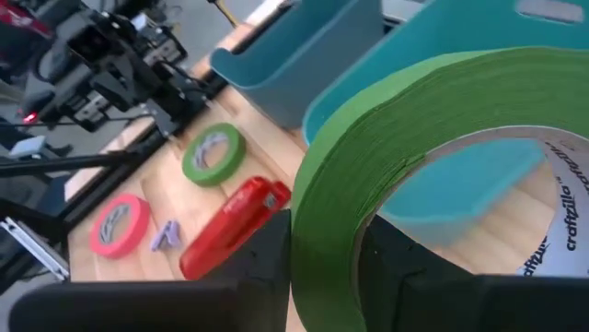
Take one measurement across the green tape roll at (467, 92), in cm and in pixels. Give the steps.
Physical size ≈ 8.7 cm
Edge pixels: (292, 271), (547, 49)
Apparent size = √((547 - 292)² + (271 - 49)²) = 338 px
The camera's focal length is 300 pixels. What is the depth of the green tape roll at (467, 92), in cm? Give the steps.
Distance from the camera = focal length × physical size / apparent size = 300 × 8.7 / 338 = 7.7 cm
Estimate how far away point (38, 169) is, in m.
0.535
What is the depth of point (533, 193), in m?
0.300
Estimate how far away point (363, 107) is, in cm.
8.2
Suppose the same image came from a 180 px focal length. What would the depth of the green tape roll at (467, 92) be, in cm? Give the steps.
Distance from the camera = focal length × physical size / apparent size = 180 × 8.7 / 338 = 4.6 cm
